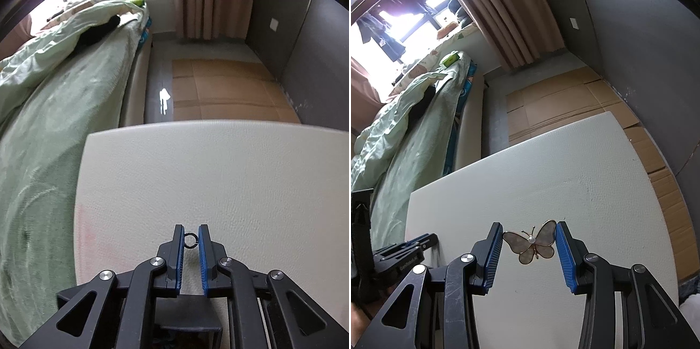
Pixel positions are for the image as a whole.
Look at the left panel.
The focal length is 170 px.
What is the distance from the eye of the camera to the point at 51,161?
0.175 m

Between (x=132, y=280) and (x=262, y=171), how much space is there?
142mm

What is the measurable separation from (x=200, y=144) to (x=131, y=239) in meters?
0.109

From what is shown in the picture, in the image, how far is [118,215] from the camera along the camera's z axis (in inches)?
5.51

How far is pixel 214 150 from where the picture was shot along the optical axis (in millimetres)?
155

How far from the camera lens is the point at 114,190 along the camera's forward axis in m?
0.149

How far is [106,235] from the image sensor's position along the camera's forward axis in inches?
5.26

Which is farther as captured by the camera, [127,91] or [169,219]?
[127,91]

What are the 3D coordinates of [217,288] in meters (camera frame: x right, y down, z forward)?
(0.019, 0.054, 0.063)

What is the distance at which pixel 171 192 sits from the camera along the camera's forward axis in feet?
0.472

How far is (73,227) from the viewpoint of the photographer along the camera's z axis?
0.138 metres

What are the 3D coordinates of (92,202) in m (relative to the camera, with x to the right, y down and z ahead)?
(-0.080, 0.026, 0.146)

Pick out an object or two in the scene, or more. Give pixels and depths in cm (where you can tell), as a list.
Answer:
- small dark ring [190,240]
- white foam board [242,174]: 14.4 cm
- pale green cover [41,161]

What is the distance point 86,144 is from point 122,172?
0.066 m

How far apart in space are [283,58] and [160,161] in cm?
109.1

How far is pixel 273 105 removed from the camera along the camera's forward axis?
0.727 metres

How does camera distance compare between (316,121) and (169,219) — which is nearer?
(169,219)

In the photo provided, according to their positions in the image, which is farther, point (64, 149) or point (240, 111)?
point (240, 111)
